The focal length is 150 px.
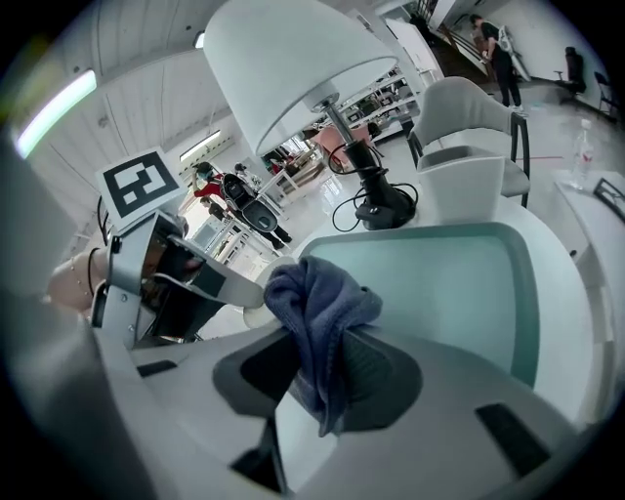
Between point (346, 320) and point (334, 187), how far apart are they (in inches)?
100.35

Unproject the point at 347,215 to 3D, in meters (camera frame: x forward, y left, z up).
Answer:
(0.327, -0.071, 0.077)

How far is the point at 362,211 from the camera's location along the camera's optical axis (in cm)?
21.8

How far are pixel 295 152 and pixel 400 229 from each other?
5329 mm

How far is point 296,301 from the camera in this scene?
0.099 metres

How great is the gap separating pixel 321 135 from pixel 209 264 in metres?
2.356

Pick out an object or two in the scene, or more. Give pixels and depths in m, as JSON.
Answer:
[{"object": "cloth", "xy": [317, 298], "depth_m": 0.097}]

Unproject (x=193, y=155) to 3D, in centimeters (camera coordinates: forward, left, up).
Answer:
(281.0, 318.4, 244.2)

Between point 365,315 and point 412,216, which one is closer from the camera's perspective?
point 365,315

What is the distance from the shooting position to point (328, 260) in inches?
10.36

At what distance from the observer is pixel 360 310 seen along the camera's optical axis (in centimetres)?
9.6

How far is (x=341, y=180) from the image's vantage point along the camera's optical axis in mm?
2425

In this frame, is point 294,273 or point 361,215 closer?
point 294,273

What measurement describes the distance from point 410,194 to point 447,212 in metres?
0.105

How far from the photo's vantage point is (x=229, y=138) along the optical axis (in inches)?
135.66

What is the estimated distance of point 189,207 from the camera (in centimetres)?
320.9

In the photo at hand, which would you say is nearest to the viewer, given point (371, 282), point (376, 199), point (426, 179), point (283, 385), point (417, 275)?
point (283, 385)

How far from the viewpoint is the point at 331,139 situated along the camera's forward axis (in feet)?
5.926
